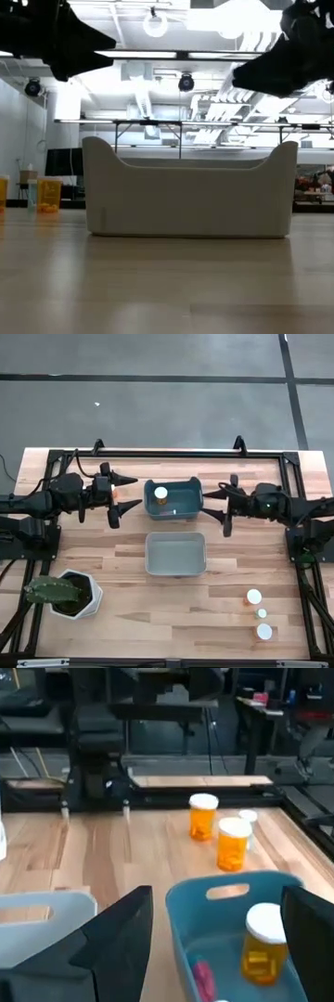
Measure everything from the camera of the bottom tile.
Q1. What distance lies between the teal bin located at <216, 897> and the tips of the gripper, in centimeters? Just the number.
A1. 24.2

